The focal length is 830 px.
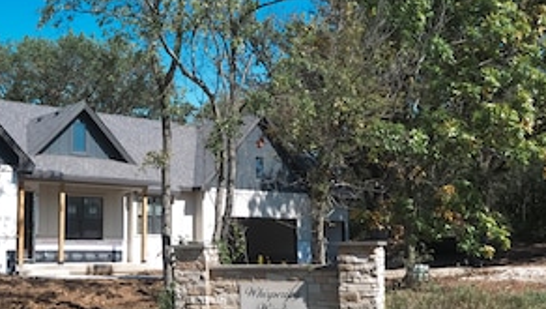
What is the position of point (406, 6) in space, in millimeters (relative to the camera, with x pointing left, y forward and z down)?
(-2538, 16142, -2813)

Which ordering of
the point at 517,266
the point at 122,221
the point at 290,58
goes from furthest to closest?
the point at 122,221 > the point at 517,266 > the point at 290,58

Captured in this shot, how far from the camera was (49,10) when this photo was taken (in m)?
15.5

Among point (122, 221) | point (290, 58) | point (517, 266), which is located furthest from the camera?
point (122, 221)

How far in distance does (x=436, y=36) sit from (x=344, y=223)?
16.8m

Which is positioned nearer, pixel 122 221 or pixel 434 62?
pixel 434 62

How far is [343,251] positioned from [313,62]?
13.0 feet

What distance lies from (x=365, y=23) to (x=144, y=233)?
1247cm

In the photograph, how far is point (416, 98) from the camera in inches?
660

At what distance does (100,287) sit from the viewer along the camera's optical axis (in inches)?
732

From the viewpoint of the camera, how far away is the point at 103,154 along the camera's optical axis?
1047 inches

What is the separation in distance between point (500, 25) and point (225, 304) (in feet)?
24.7

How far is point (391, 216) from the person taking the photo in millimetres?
16682

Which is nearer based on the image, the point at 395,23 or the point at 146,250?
the point at 395,23

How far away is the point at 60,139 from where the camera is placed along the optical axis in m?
25.5

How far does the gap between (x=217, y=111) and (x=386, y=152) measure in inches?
140

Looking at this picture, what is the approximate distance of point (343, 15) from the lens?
17124 mm

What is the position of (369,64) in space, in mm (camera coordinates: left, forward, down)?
(-1820, 16023, -1702)

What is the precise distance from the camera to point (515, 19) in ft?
55.3

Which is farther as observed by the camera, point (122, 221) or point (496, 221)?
point (122, 221)

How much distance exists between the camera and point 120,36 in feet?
51.9

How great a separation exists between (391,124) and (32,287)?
9058 millimetres

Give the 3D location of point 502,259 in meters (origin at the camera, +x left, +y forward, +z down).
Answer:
(-7.24, 26.79, 3.33)
